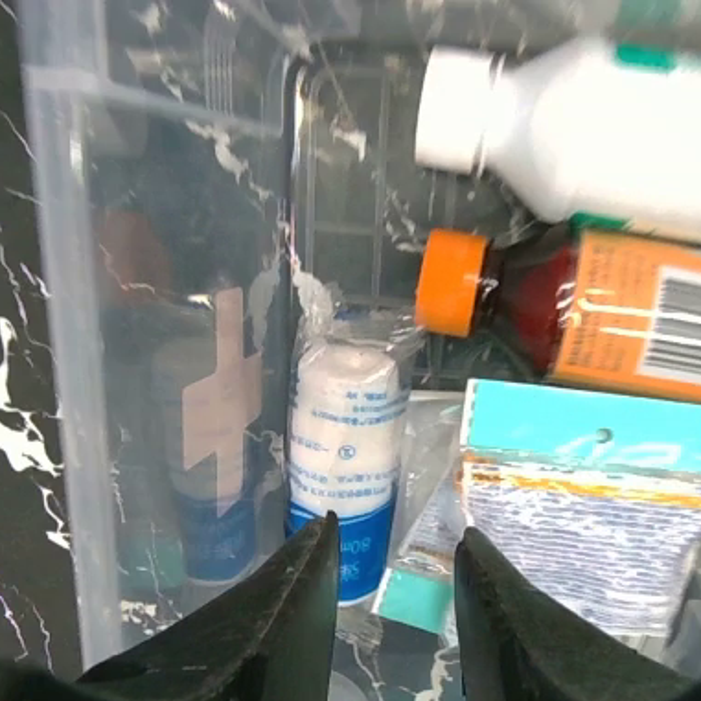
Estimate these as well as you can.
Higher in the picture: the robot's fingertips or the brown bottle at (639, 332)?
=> the brown bottle at (639, 332)
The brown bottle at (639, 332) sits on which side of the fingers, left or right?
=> right
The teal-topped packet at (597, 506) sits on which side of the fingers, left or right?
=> right
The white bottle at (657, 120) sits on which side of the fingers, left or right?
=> right
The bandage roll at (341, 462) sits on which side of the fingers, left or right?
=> left
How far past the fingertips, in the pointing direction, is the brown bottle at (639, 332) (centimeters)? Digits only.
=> 6.0
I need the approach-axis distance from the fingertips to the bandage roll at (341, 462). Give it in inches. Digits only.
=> 2.0
